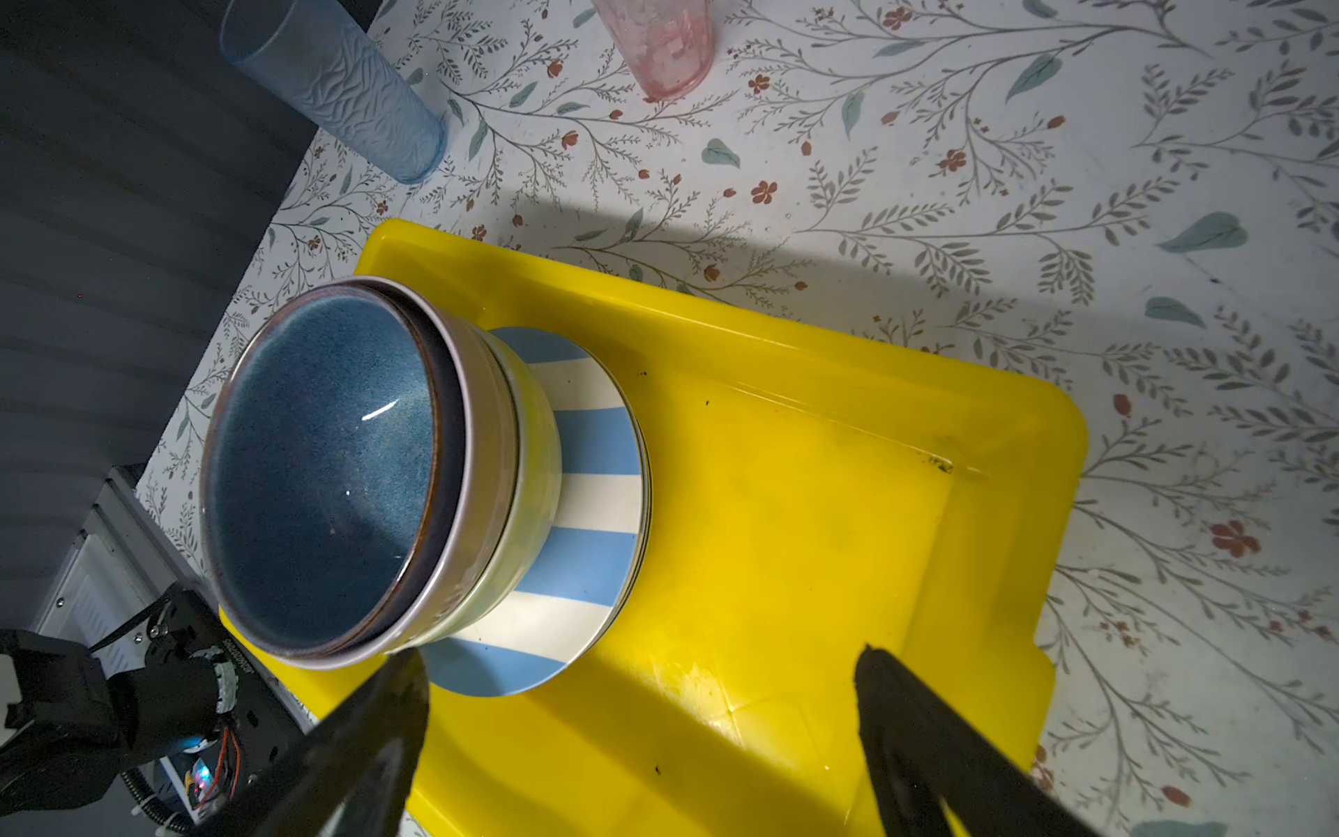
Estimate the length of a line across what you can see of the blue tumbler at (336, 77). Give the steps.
Real size ≈ 7.1 cm
Edge pixels: (309, 117), (367, 36)
Size in the image = √((367 - 309)² + (117 - 36)²) = 100 px
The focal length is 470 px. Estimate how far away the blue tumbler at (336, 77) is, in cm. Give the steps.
Distance from the camera = focal length × real size / size in the image = 470 × 7.1 / 100 = 33.4 cm
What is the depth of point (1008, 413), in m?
0.160
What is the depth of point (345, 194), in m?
0.473
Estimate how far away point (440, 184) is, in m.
0.427
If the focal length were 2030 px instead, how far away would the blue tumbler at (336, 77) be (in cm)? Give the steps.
Distance from the camera = focal length × real size / size in the image = 2030 × 7.1 / 100 = 144.1 cm
